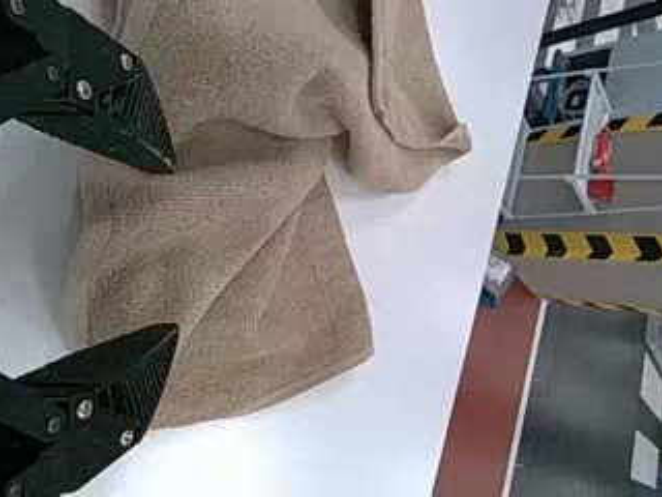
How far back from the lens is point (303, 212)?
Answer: 0.313 m
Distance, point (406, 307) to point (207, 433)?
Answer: 0.205 m
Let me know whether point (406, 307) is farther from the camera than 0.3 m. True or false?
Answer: true
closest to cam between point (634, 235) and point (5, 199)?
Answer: point (5, 199)
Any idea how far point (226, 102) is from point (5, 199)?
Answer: 0.117 m
